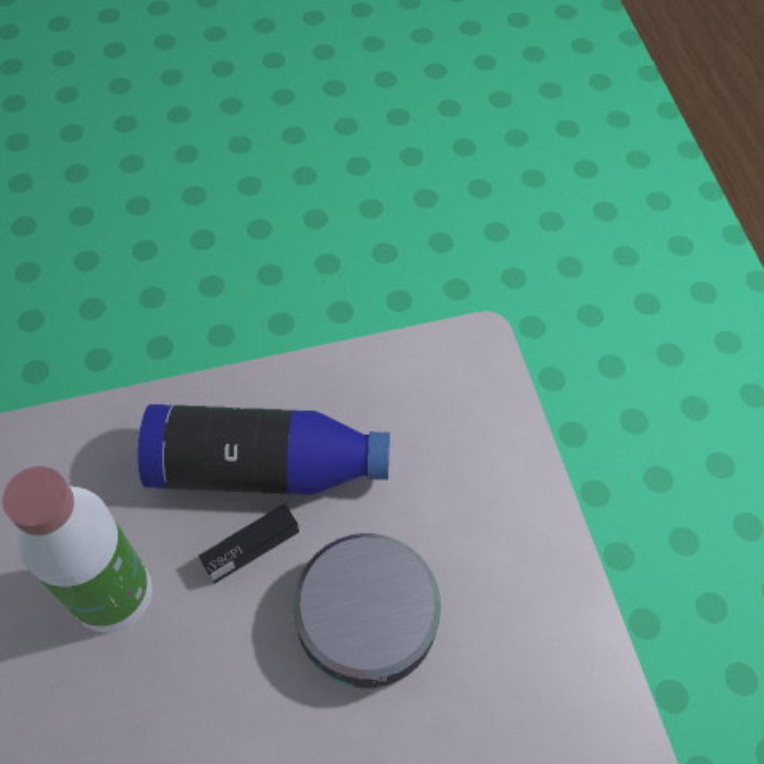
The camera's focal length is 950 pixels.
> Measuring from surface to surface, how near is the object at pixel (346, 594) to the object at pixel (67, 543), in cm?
9.0 cm
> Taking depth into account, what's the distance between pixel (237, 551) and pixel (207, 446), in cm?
6.7 cm
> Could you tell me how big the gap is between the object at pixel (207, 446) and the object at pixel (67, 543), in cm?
3.8 cm
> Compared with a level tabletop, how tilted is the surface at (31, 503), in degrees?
0 degrees
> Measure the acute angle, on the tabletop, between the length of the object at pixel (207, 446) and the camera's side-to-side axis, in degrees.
2 degrees
